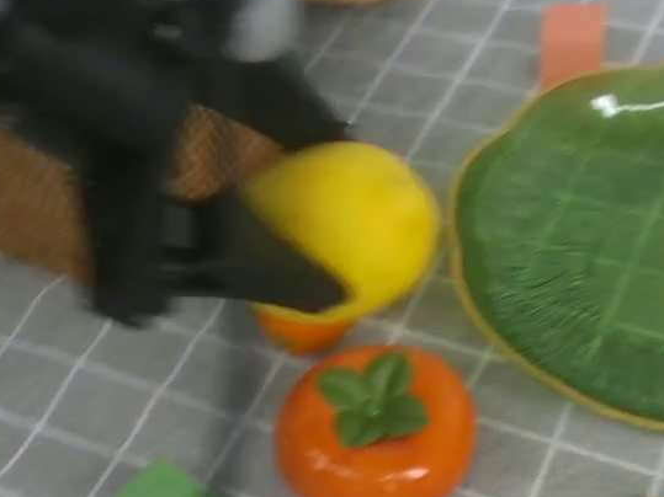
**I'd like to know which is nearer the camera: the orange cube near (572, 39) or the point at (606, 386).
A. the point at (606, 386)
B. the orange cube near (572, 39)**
A. the point at (606, 386)

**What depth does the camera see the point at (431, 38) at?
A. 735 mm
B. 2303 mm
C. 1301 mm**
A. 735 mm

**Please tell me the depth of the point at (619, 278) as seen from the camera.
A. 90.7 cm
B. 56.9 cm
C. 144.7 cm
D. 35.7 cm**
B. 56.9 cm

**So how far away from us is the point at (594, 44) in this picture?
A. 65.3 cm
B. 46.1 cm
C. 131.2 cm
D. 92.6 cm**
A. 65.3 cm

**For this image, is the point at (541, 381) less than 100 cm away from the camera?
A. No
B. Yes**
B. Yes

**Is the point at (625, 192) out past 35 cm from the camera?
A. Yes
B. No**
A. Yes

